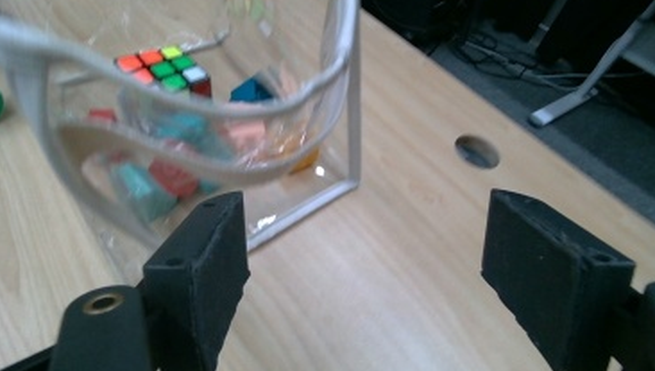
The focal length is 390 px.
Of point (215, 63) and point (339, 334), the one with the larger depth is point (215, 63).
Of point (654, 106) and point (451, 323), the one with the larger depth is point (654, 106).
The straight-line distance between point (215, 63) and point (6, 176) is 21.6 centimeters.
